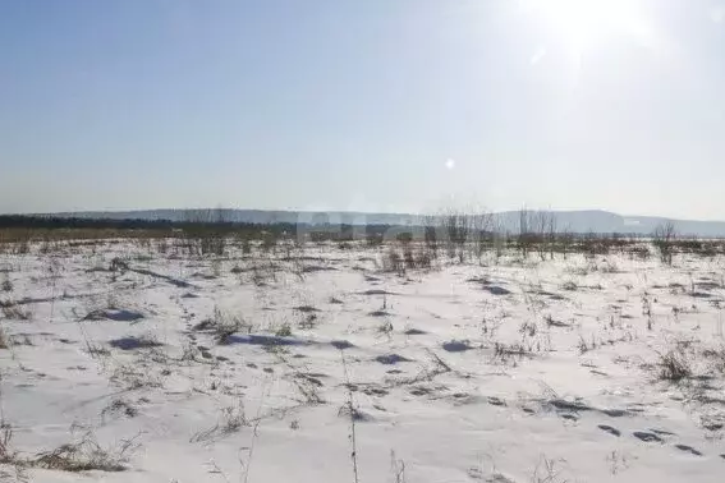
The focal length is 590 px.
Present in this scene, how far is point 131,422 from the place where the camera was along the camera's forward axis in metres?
3.93

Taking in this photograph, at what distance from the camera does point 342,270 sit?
1278cm

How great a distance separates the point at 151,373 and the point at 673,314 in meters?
6.46

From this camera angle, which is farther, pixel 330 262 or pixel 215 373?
pixel 330 262

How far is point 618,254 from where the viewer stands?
1890 centimetres

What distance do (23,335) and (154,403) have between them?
2782 mm

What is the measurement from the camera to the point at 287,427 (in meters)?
3.91

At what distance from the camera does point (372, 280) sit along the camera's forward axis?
36.1ft

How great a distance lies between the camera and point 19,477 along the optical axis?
9.33 ft

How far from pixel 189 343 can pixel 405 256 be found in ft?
31.4

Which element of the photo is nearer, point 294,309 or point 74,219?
point 294,309

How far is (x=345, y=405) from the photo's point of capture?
14.2 feet

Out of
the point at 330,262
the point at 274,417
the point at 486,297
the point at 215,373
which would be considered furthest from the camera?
the point at 330,262

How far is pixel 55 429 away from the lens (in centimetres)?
376

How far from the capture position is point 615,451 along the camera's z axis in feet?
11.6

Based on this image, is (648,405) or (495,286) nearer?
(648,405)

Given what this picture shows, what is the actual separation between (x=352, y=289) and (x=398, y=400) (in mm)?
5378

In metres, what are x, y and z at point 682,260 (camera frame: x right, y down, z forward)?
(9.62, 0.58, 17.17)

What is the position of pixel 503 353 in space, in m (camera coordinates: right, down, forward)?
(1.40, 1.11, 5.78)

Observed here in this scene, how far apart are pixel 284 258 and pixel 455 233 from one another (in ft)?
20.2

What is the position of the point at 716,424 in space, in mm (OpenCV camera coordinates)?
(2419, 1253, 3901)

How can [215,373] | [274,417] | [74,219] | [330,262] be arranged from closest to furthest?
1. [274,417]
2. [215,373]
3. [330,262]
4. [74,219]

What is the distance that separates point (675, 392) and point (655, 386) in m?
0.20
